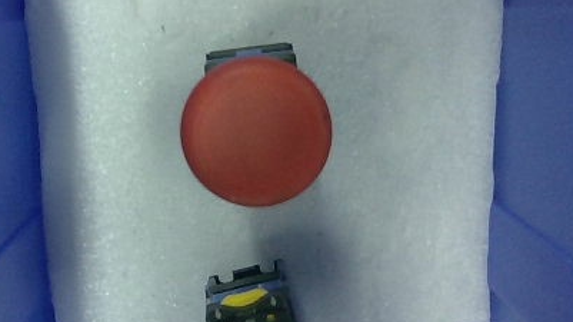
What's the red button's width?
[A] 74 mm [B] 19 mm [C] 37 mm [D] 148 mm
C
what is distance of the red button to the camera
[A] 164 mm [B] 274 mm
A
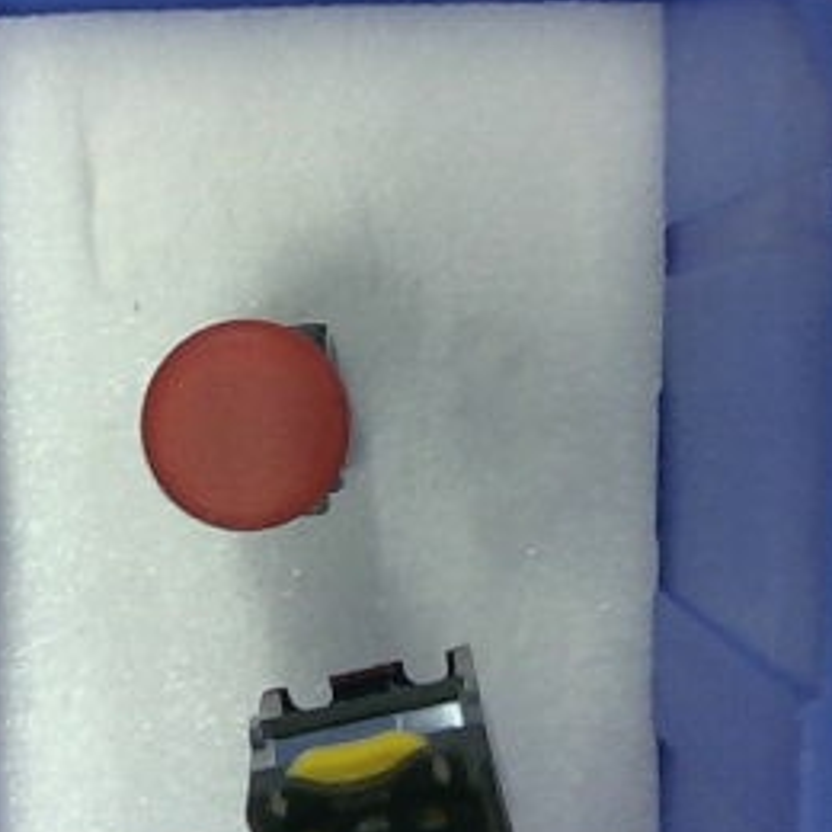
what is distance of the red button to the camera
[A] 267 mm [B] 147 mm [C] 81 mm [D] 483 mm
A
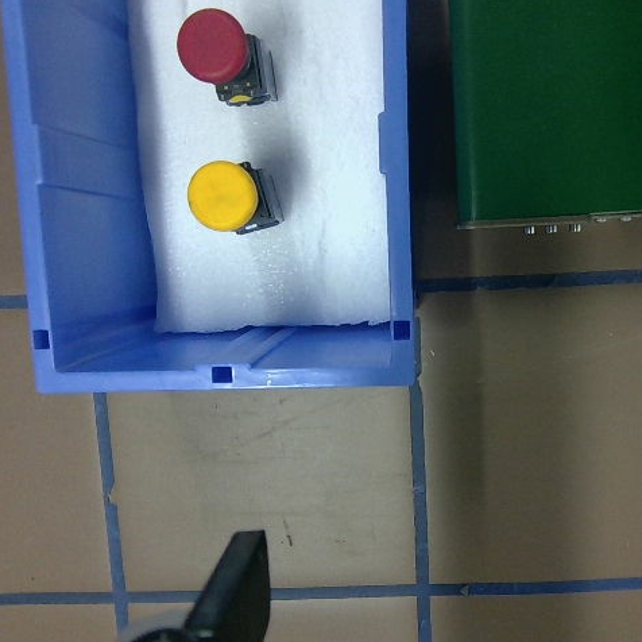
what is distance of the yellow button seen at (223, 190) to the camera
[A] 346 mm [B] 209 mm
A
